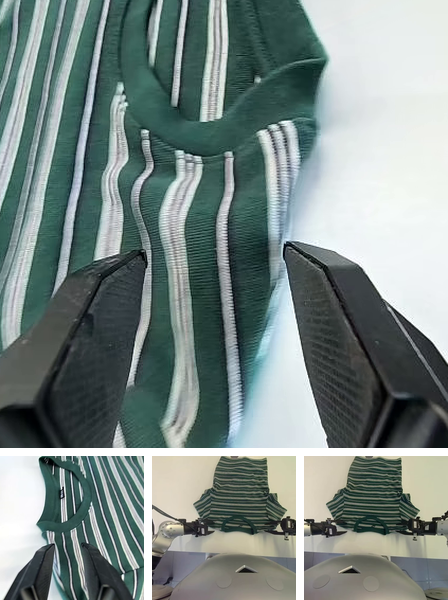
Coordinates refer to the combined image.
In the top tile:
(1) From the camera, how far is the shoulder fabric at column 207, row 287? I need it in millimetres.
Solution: 113 mm
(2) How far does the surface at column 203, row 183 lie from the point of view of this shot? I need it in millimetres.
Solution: 128 mm
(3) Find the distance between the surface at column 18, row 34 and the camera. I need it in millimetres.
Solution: 207 mm
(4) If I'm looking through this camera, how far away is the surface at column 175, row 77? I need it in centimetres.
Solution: 15.5 cm
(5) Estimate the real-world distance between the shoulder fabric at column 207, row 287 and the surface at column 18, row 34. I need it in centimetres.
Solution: 21.8 cm
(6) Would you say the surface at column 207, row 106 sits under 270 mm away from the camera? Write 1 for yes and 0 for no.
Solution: 1
